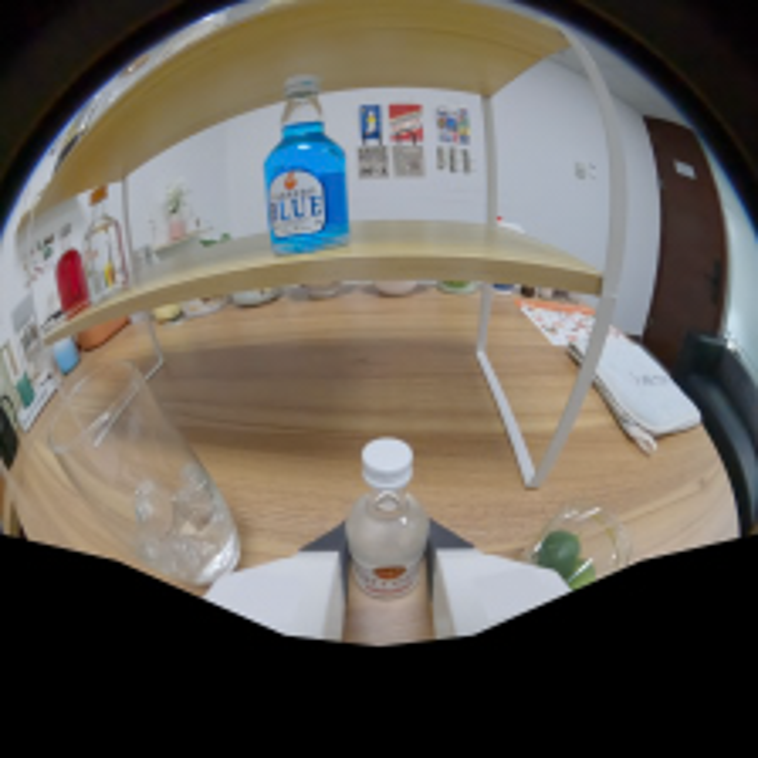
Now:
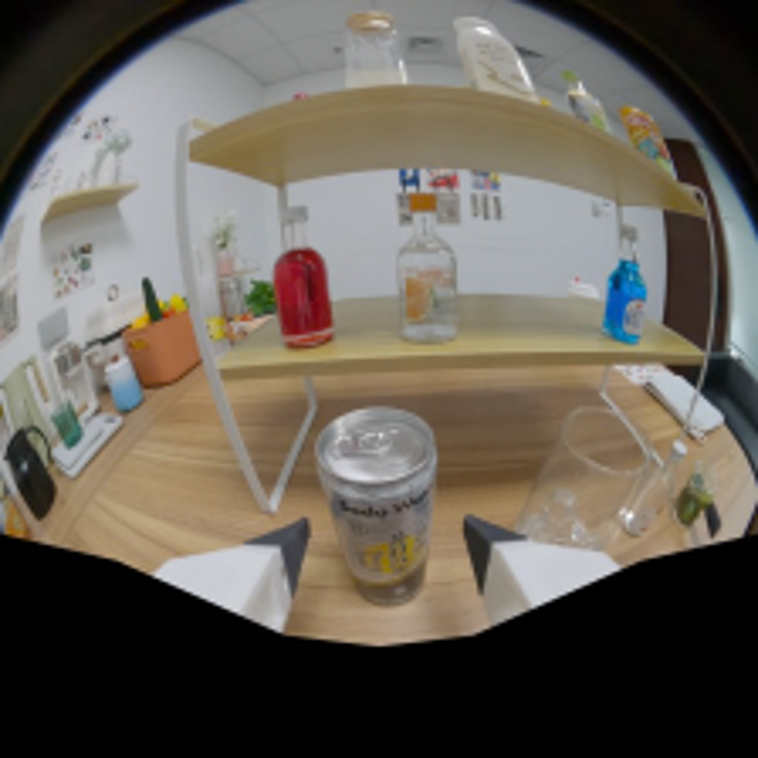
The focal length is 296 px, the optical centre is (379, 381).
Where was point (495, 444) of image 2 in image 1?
[273, 403]
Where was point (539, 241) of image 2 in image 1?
[512, 197]
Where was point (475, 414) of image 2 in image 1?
[283, 368]
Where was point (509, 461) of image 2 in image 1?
[271, 424]
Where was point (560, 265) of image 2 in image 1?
[535, 222]
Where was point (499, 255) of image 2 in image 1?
[466, 208]
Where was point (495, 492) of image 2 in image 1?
[230, 456]
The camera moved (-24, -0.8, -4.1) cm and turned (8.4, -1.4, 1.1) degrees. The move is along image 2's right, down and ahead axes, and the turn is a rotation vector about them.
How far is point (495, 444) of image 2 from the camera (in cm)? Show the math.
Match in image 1: (273, 403)
Lens distortion: too large to triangulate
Estimated depth ≈ 32.9 cm
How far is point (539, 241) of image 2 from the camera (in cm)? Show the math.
Match in image 1: (512, 197)
Lens distortion: too large to triangulate
Estimated depth ≈ 167.6 cm
